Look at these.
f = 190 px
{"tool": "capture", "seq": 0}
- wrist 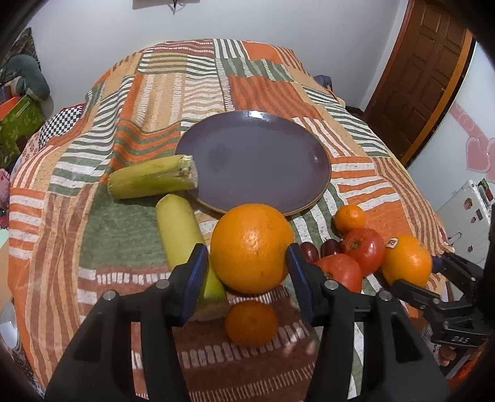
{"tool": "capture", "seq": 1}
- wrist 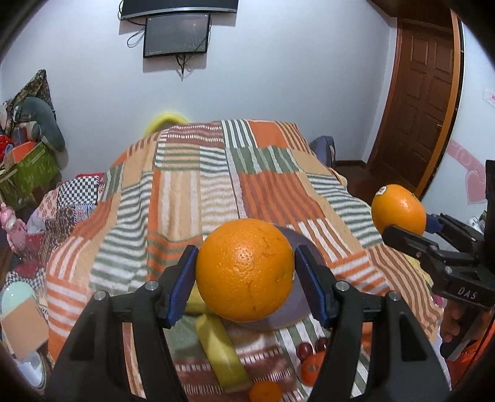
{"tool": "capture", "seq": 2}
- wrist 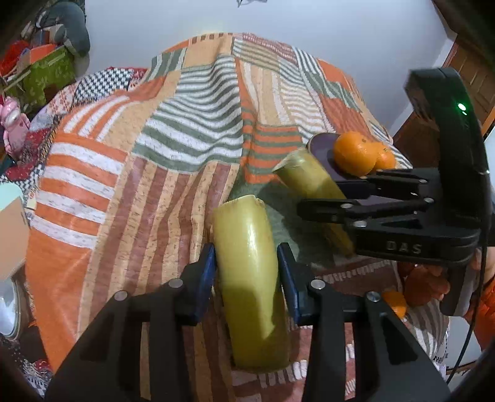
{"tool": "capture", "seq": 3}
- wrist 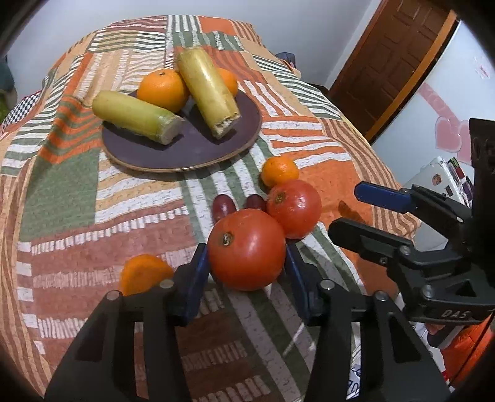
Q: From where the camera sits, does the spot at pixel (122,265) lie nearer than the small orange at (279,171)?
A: Yes.
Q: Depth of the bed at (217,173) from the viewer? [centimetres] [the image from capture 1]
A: Around 48.1 cm.
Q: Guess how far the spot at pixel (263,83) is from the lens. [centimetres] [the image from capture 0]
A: Its depth is about 38.0 cm.
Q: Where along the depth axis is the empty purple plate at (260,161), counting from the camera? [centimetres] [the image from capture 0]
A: That's 23.3 cm.
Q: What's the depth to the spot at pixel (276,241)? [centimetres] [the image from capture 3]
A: About 10.4 cm from the camera.
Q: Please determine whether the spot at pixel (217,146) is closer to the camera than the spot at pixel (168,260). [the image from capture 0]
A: No.
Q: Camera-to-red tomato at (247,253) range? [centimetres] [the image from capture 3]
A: The camera is 9.5 cm from the red tomato at (247,253).
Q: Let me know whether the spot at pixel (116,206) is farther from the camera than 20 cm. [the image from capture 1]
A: Yes.
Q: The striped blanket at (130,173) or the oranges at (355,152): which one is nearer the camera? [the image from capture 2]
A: The striped blanket is closer to the camera.
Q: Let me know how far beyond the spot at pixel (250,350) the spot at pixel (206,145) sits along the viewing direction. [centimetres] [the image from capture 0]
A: 12.6 cm, approximately.
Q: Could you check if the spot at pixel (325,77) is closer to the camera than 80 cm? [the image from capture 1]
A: No.
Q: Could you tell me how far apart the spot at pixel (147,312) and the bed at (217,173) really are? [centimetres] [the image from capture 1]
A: Estimated: 44.2 cm.
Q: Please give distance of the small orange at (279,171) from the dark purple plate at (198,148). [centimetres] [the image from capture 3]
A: About 8.6 cm, straight-line.
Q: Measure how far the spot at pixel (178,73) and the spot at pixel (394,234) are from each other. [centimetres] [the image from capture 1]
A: About 131.0 cm.
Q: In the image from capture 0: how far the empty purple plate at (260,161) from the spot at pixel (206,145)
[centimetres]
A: That's roughly 7.3 cm.
